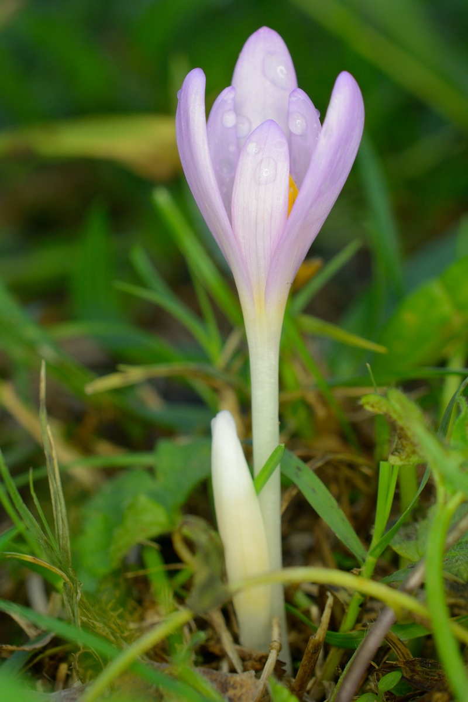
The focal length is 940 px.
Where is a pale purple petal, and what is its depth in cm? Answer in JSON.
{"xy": [320, 185], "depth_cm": 15.5}
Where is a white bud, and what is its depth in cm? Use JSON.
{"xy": [240, 530], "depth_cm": 17.0}
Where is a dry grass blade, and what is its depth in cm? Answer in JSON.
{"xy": [53, 476], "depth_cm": 17.7}
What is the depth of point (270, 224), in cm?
16.1
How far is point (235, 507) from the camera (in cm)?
16.9
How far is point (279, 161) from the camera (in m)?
0.156
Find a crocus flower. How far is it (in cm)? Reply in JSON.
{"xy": [268, 204], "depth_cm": 15.9}
